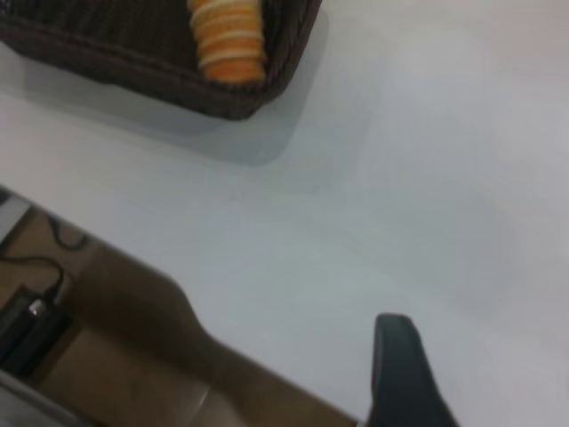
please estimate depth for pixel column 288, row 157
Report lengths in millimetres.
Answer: Around 472 mm
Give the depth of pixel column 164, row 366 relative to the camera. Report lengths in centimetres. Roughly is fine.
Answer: Around 117 cm
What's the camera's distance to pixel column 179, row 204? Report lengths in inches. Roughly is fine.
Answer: Around 18 in
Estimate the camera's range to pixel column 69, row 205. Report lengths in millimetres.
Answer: Around 444 mm
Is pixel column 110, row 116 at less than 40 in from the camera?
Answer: Yes
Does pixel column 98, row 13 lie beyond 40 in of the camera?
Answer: No
